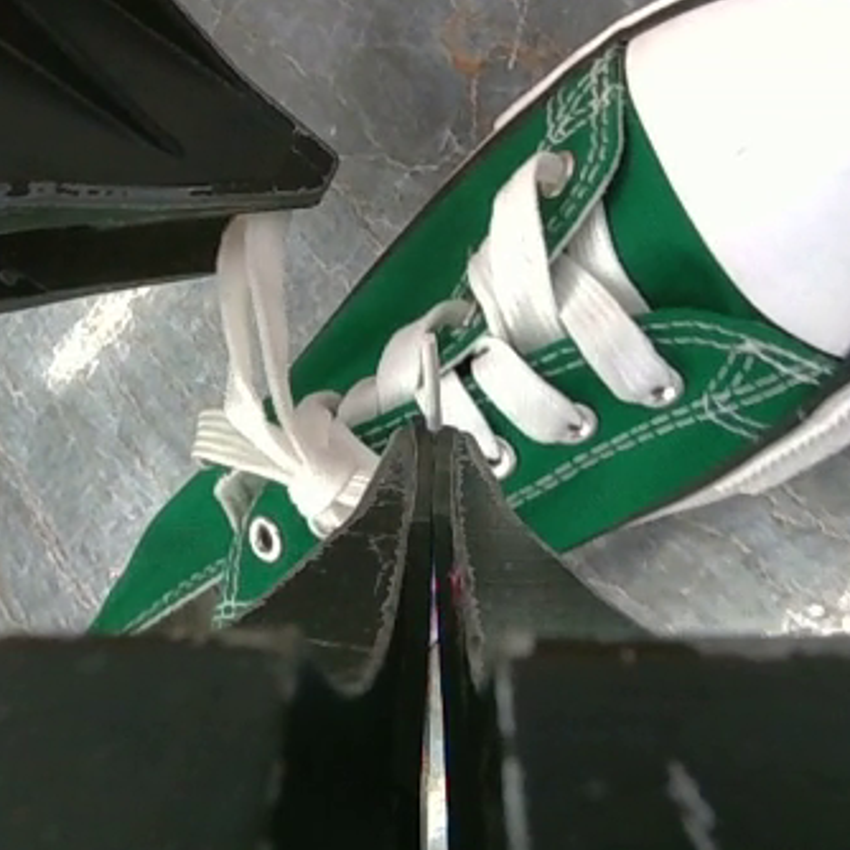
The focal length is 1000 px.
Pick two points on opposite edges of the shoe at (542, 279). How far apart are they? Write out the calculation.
True span: about 8.3 cm
Endpoints: (477, 153), (664, 512)
Span in the image = sqrt((664 - 477)^2 + (512 - 153)^2) = 405 px
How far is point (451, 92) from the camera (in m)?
0.25
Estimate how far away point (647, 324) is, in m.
0.17
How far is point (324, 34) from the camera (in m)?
0.27
